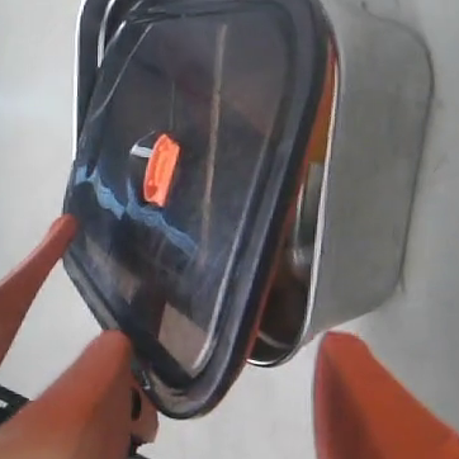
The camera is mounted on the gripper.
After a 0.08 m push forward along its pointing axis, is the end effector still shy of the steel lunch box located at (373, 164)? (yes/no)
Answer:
Yes.
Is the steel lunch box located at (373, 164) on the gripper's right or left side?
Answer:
The answer is right.
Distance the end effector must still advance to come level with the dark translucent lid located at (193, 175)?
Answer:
Still 122 mm.
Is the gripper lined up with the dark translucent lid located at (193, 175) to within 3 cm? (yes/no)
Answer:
Yes.
